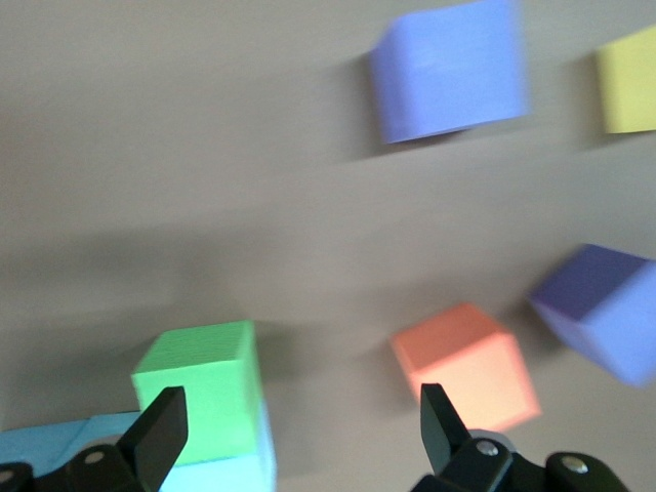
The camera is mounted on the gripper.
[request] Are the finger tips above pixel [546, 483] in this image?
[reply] Yes.
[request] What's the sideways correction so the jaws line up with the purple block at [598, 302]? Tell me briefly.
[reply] Probably 17.9 cm right.
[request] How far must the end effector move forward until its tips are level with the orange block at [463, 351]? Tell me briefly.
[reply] Roughly 7.4 cm.
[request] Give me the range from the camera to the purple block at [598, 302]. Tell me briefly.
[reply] Roughly 24.6 cm.
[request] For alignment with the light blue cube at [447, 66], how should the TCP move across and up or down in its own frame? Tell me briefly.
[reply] It's 7.3 cm right and 14.9 cm up.
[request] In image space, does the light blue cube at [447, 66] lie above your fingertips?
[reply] Yes.
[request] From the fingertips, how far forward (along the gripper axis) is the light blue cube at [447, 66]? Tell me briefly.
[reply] The light blue cube at [447, 66]: 6.0 cm.
